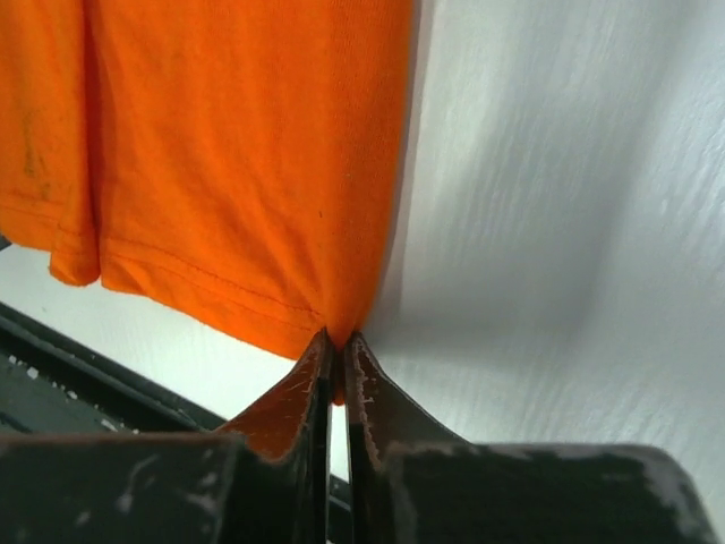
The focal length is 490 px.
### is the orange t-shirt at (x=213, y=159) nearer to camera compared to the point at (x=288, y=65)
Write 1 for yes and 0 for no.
0

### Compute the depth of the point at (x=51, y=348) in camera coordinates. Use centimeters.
Approximately 26.1 centimeters.

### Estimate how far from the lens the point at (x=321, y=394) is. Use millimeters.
Looks like 98 millimeters.

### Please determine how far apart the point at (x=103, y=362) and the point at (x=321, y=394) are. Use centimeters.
About 18.5 centimeters apart.

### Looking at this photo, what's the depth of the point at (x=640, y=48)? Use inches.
The point at (x=640, y=48) sits about 3.5 inches away.

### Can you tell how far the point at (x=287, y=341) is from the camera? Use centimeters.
15.3 centimeters, roughly.

